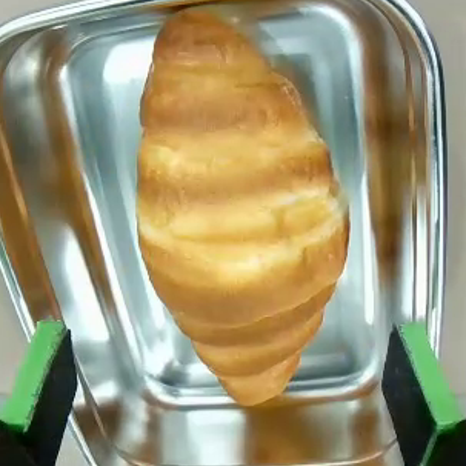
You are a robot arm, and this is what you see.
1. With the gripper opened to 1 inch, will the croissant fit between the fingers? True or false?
False
